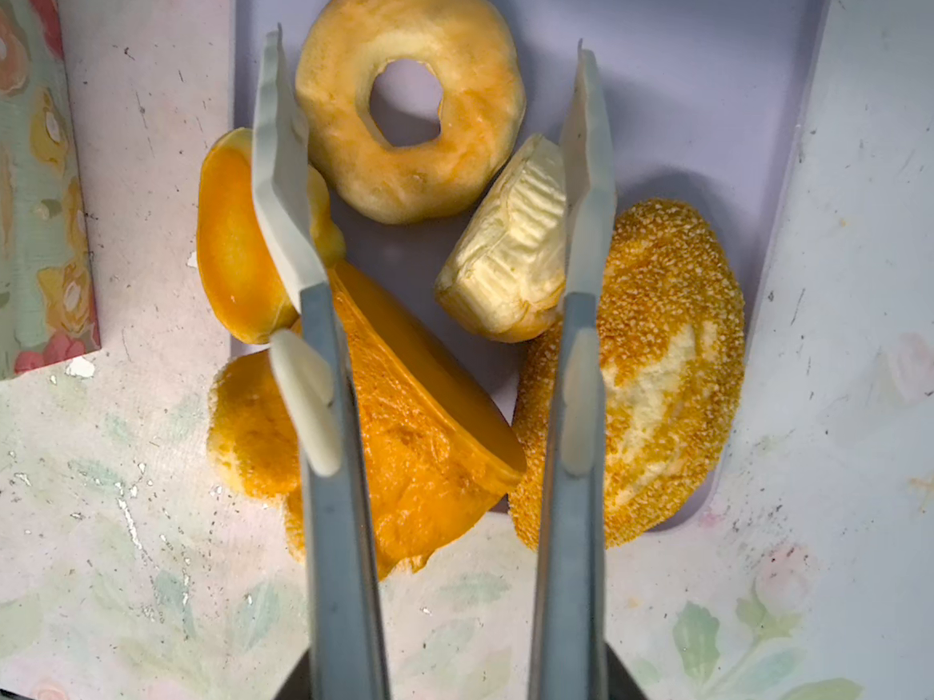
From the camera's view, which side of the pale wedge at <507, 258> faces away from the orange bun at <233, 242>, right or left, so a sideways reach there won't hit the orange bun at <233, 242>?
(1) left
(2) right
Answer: 2
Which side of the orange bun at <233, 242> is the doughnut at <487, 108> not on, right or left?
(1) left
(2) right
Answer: 1
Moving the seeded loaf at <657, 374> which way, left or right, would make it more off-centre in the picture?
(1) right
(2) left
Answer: 1
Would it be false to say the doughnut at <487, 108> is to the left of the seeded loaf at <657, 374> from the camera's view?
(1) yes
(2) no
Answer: 2
